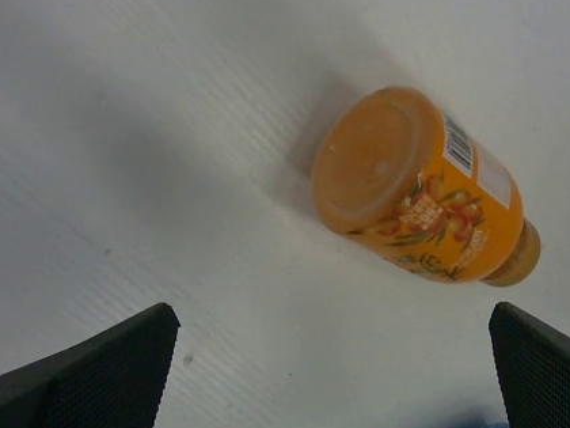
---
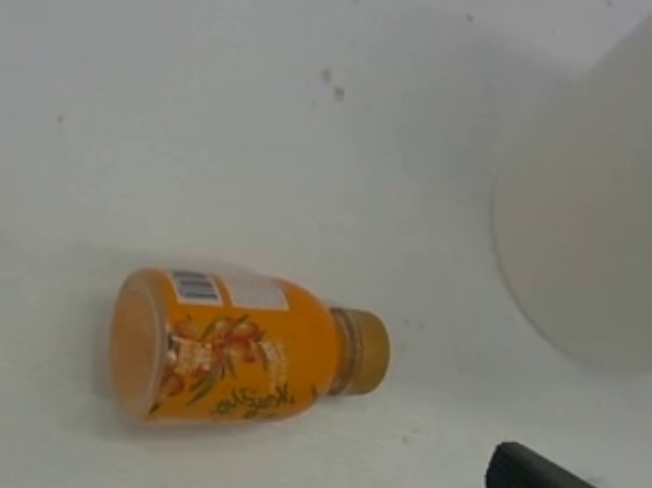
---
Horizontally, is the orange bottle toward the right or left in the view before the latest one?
right

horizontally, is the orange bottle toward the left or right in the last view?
left

